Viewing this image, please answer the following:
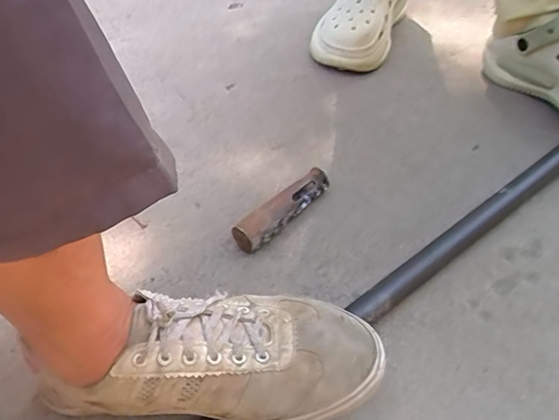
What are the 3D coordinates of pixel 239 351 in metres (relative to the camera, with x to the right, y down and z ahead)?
(-0.027, 0.097, 0.324)

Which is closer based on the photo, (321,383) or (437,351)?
(321,383)

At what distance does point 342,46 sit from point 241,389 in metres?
0.52

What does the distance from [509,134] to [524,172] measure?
3.97 inches

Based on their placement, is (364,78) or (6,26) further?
(364,78)

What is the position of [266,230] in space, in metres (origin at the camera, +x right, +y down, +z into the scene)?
(-0.013, 0.021, 0.465)

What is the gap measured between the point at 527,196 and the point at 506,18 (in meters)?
0.29

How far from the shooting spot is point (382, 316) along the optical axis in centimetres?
40.3

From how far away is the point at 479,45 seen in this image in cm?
69.6

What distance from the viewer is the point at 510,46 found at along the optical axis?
0.58 m

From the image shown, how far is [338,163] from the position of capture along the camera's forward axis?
0.55 metres

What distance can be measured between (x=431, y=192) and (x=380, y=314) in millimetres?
173

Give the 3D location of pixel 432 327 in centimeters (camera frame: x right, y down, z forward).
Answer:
(13.1, 10.0, 40.4)

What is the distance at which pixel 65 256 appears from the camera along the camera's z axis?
0.26 meters

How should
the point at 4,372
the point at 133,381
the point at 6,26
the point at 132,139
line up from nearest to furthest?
the point at 6,26, the point at 132,139, the point at 133,381, the point at 4,372

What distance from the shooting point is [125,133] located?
161mm

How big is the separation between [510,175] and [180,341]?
387 mm

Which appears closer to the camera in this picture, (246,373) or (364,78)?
(246,373)

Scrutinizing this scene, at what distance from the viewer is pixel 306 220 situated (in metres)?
0.50

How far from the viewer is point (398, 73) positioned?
0.72 m

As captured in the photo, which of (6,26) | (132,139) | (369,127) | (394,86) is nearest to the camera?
(6,26)

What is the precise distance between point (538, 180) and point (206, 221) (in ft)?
1.16

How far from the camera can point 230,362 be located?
1.044 feet
